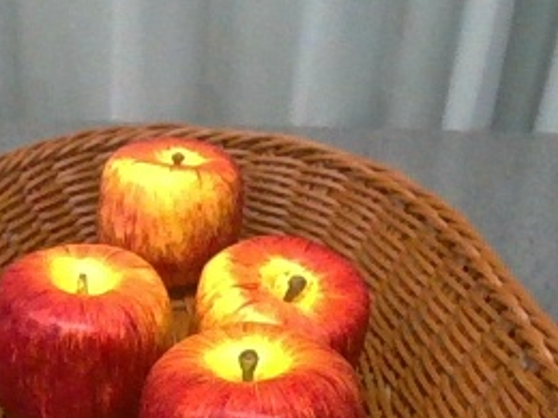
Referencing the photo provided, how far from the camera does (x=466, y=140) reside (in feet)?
2.245

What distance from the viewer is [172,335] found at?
300mm

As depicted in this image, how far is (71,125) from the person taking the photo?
0.665 m

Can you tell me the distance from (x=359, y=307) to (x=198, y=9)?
406 mm

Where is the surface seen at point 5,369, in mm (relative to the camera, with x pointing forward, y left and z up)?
(279, 93, -55)

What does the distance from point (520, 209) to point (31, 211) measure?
315 mm

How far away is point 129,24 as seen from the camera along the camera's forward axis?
2.085 feet

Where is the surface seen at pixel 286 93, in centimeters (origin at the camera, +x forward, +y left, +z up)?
(69.3, -0.4, 9.0)

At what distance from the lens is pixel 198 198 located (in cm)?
37.6

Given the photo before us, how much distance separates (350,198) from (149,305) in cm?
16.2

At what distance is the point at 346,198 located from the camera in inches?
16.80

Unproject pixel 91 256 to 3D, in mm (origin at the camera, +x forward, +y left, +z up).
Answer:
(307, 69, -17)

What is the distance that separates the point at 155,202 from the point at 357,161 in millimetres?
110

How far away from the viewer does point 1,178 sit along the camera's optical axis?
39.7 cm

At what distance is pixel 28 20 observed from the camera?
0.659m

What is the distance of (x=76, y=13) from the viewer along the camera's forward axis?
25.59 inches
